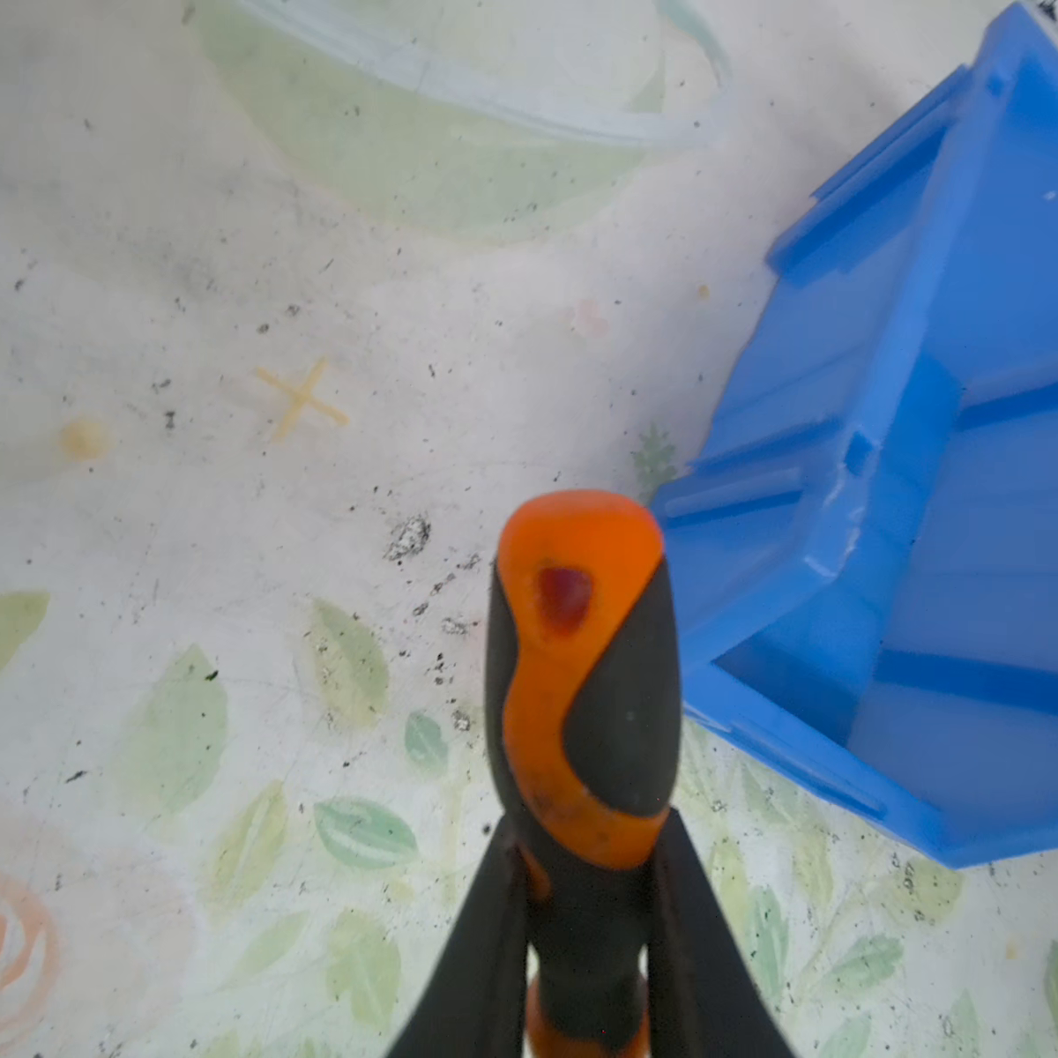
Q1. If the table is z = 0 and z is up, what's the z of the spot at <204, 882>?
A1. approximately 0.000 m

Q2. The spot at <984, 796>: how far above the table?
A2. approximately 0.069 m

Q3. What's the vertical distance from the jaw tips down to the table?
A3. approximately 0.135 m

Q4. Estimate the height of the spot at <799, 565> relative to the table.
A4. approximately 0.110 m

